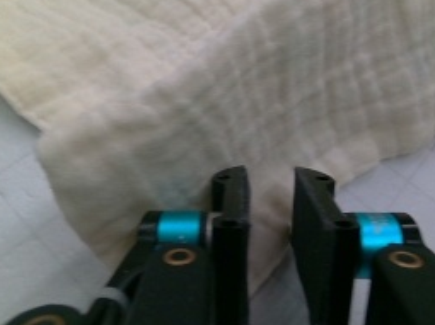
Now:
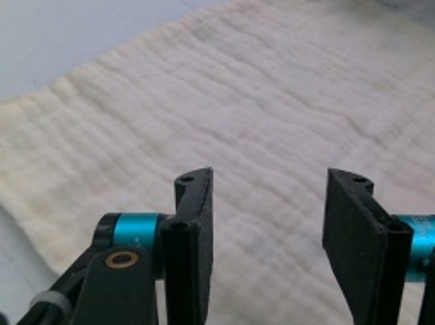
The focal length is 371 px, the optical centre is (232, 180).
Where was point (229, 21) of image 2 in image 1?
out of view
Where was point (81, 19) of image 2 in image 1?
out of view
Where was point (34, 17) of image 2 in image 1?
out of view
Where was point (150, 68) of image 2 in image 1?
out of view
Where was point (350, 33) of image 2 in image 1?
out of view
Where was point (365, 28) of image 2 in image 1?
out of view
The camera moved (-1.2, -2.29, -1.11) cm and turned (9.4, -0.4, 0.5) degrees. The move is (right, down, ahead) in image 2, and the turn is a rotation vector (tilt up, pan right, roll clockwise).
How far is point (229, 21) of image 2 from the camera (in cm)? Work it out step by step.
In image 1: out of view, so can't triangulate
Depth by eye ~ 25.2 cm
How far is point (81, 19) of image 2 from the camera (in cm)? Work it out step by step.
In image 1: out of view, so can't triangulate
Depth by eye ~ 23.2 cm
